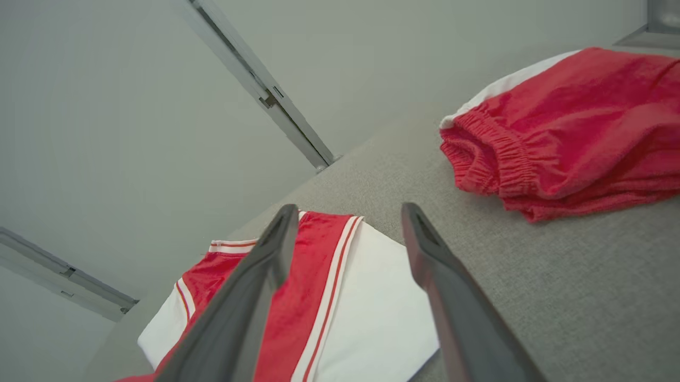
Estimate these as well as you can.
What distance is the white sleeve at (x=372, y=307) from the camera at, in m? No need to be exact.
About 0.20 m
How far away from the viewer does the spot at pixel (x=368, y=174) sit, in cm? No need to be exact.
About 35 cm
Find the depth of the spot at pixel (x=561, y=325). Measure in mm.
About 137 mm
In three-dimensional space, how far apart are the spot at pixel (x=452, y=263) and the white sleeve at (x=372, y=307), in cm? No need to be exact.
About 15 cm
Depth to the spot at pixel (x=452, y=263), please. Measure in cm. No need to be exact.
About 8 cm
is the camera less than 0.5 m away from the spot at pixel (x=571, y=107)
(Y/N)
Y
